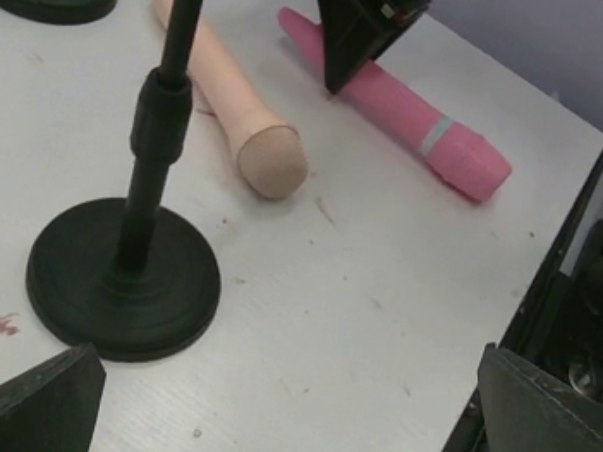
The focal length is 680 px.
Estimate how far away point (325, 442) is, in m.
0.379
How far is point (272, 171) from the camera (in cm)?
45.1
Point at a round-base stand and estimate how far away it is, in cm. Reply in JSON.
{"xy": [138, 317], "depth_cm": 37.1}
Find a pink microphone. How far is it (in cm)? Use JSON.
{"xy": [459, 153], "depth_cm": 51.7}
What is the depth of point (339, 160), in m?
0.530
